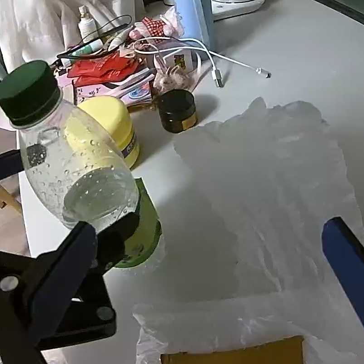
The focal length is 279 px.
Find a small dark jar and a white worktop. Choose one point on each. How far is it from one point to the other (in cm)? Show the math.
Small dark jar: pixel (178, 110), depth: about 36.1 cm
White worktop: pixel (324, 65), depth: about 46.5 cm
Difference in the image plane: about 27.2 cm
Depth difference = 46.5 - 36.1 = 10.4 cm
Total distance = sqrt(difference in the image plane^2 + depth difference^2) = sqrt(27.2^2 + 10.4^2) = 29.1 cm
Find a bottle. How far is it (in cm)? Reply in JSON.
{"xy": [78, 165], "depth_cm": 13.5}
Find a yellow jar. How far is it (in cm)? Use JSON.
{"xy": [115, 124], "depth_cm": 29.5}
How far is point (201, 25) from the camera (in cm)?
43.2
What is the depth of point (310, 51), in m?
0.50
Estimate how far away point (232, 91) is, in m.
0.43
